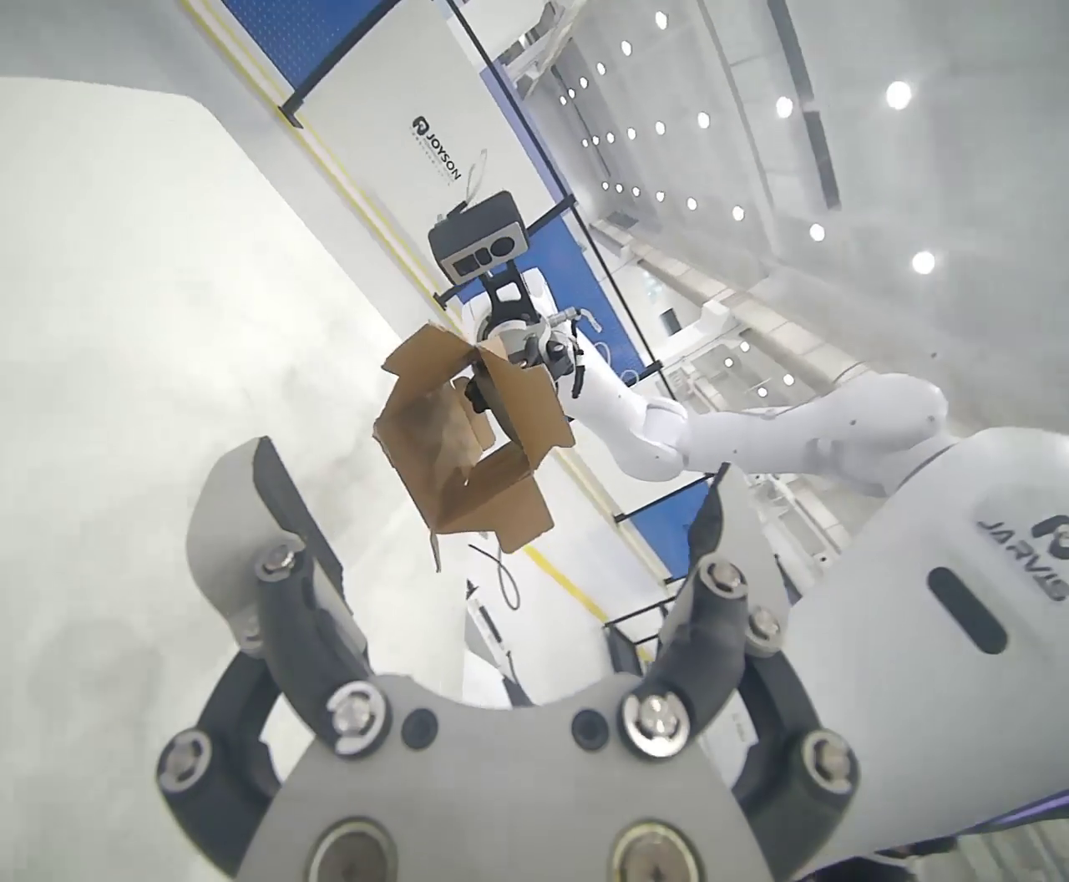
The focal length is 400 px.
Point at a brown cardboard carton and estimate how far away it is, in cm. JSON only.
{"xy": [428, 430], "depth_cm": 29.7}
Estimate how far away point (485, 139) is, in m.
2.418
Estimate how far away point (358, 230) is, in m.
2.367
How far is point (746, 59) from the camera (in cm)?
375.4
